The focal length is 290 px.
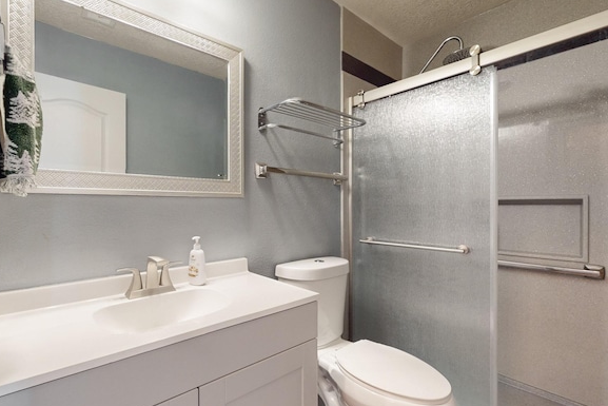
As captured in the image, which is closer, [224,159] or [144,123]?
[144,123]

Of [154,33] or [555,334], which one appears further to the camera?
[555,334]

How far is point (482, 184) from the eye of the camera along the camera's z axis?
131 centimetres

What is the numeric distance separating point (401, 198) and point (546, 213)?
0.88 meters

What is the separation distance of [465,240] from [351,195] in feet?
2.31

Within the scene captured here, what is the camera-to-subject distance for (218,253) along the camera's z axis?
1.27m

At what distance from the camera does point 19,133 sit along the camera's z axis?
23.1 inches

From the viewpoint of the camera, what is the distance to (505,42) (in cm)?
187

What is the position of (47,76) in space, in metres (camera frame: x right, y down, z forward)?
(-0.80, -0.39, 0.92)

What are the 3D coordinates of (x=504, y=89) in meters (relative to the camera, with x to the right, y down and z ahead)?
(1.28, -0.73, 1.89)

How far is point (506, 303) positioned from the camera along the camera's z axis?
182 centimetres

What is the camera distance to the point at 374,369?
44.9 inches

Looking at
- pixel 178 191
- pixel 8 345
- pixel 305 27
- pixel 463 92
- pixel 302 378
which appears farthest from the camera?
pixel 305 27

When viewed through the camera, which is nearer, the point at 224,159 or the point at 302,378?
the point at 302,378

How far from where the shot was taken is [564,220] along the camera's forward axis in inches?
64.9

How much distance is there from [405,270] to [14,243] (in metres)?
1.61

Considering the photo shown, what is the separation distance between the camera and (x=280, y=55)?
153 cm

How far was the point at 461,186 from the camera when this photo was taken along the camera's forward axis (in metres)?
1.39

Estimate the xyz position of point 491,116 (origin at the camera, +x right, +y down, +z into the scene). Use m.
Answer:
(0.81, -0.37, 1.28)

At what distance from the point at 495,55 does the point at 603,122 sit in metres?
0.81

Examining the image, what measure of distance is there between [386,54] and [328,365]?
208 centimetres

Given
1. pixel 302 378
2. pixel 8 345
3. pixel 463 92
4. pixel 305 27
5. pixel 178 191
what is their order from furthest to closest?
pixel 305 27 > pixel 463 92 > pixel 178 191 > pixel 302 378 > pixel 8 345

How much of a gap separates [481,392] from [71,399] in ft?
5.10
